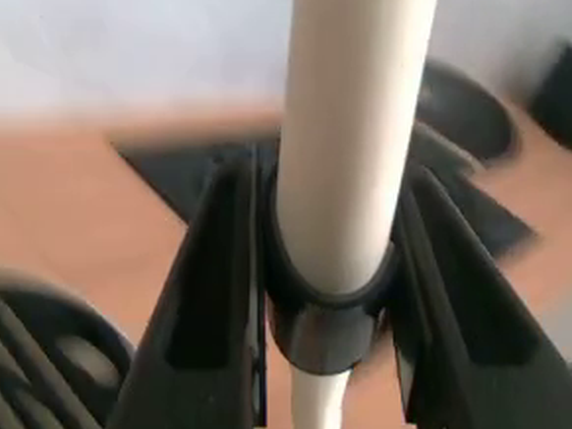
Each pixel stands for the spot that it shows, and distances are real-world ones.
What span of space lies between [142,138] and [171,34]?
0.156 meters

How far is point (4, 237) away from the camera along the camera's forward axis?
2.165 feet

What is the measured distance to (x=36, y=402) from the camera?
0.948 ft

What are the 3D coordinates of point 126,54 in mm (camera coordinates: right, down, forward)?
(-221, -222, 881)

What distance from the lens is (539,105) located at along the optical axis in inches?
65.38

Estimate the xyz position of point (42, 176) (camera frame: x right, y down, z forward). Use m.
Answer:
(-0.295, -0.046, 0.769)

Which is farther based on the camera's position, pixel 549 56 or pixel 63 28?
pixel 549 56

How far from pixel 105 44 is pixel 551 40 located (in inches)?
51.26

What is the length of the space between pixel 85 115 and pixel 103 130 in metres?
0.035

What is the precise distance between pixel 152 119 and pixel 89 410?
0.700 meters

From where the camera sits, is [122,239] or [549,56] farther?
[549,56]

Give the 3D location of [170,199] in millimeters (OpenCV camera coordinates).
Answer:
(-150, -19, 829)

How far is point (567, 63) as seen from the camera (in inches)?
64.75

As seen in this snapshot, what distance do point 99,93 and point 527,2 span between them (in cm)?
105.9

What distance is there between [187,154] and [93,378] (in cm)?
62.5

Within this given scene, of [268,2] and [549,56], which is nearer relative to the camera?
[268,2]

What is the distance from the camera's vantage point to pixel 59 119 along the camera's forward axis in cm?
87.4

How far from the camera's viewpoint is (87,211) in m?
0.754

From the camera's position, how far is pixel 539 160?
56.37 inches

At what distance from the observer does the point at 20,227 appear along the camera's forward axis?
2.237 ft

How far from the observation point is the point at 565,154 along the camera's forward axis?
1535mm
